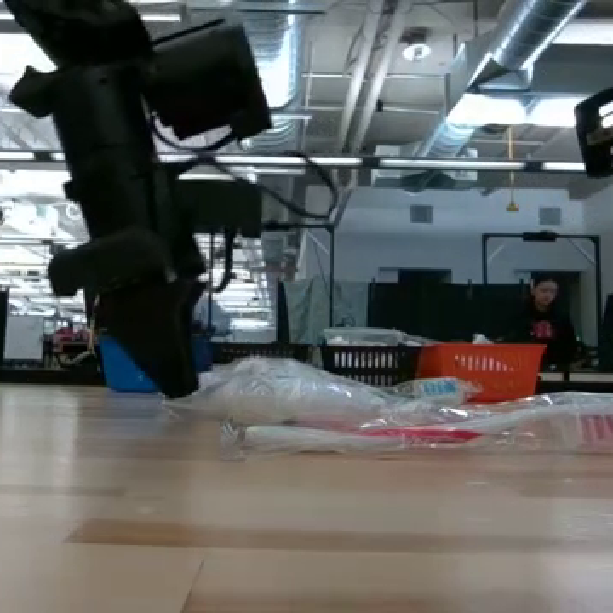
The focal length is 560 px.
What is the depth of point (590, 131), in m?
0.397
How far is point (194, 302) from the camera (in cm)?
37.7
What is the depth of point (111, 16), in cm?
31.6
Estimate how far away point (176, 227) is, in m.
0.322
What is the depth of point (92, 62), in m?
0.358
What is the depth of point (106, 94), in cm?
32.4
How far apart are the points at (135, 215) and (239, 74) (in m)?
0.101
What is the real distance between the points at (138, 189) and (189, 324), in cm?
9.6
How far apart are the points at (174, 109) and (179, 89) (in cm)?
1.2
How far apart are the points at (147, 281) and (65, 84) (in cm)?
12.8
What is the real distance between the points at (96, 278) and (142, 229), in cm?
3.1
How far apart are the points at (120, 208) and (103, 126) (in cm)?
4.8
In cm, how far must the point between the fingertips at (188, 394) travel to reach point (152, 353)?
4.5
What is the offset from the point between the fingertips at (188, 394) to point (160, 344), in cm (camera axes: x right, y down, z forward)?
-1.1, -3.4, -3.1
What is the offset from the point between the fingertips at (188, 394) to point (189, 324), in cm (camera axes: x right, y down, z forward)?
-0.2, -4.4, 1.9
